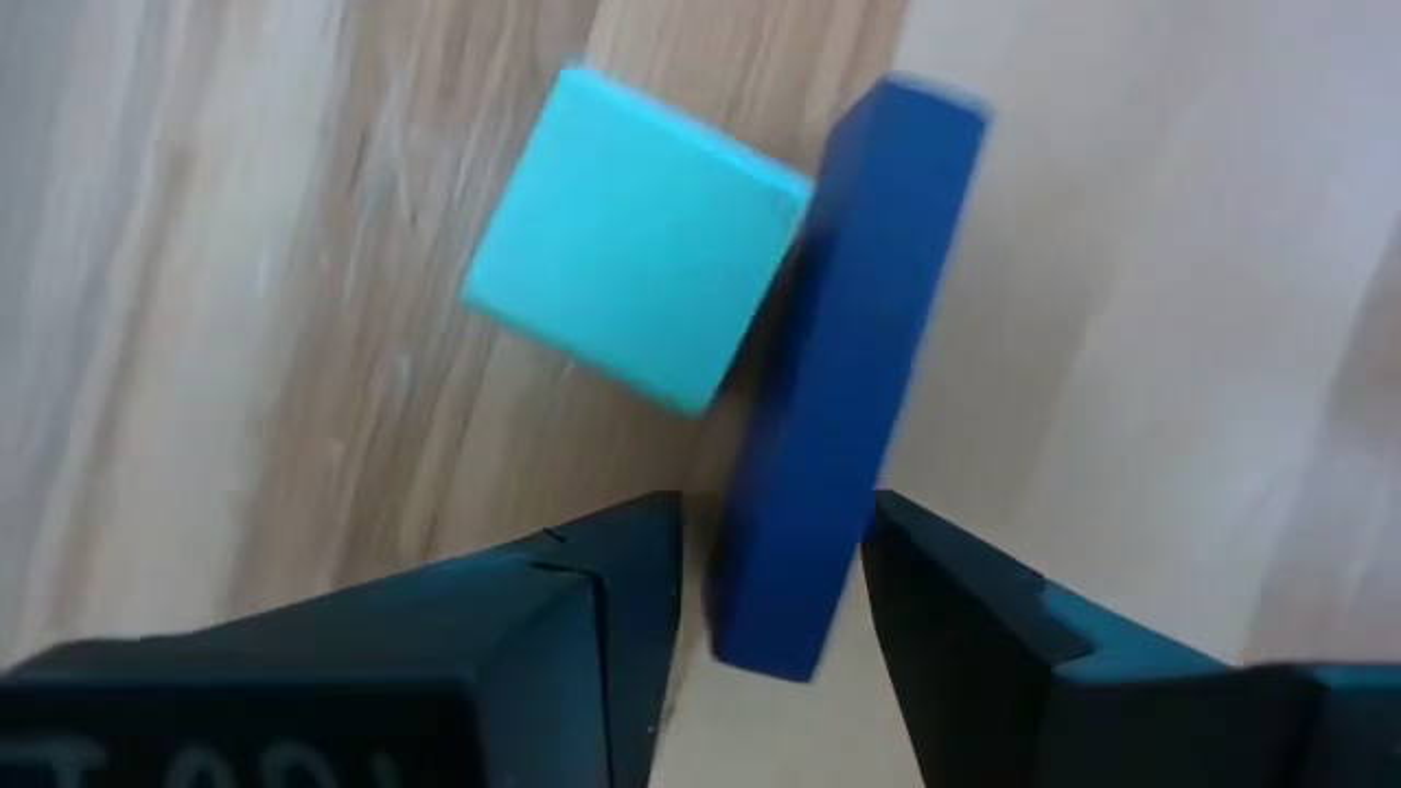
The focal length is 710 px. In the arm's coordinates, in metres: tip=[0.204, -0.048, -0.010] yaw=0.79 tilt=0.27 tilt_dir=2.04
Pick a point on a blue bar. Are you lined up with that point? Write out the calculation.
Blue bar: at (843, 504)
Going straight down, the gripper lands at: (773, 524)
Offset right in the image ≈ 0.004 m
Offset up in the image ≈ 0.008 m
Image right, in the arm's axes = (cos(yaw), sin(yaw)) = (cos(0.79), sin(0.79)) = (0.704, 0.710)
Image up, in the arm's axes = (-sin(yaw), cos(yaw)) = (-0.710, 0.704)
Move = offset right × image right + offset up × image up = 0.004 × (0.704, 0.710) + 0.008 × (-0.710, 0.704) = (-0.003, 0.008) m
Target = tip + move = (0.204, -0.048) + (-0.003, 0.008) = (0.201, -0.040) m
Length of the move = √((-0.003)² + 0.008²) = 0.009 m
Lined up (within 0.02 m)? 0.009 < 0.02, so yes
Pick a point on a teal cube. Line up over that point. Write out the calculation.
Teal cube: at (635, 241)
Going straight down, the gripper lands at: (773, 524)
Offset right in the image ≈ -0.020 m
Offset up in the image ≈ 0.040 m
Image right, in the arm's axes = (cos(yaw), sin(yaw)) = (cos(0.79), sin(0.79)) = (0.704, 0.710)
Image up, in the arm's axes = (-sin(yaw), cos(yaw)) = (-0.710, 0.704)
Move = offset right × image right + offset up × image up = -0.020 × (0.704, 0.710) + 0.040 × (-0.710, 0.704) = (-0.042, 0.014) m
Target = tip + move = (0.204, -0.048) + (-0.042, 0.014) = (0.162, -0.034) m
Length of the move = √((-0.042)² + 0.014²) = 0.044 m
Lined up before the move (within 0.02 m)? 0.044 ≥ 0.02, so no
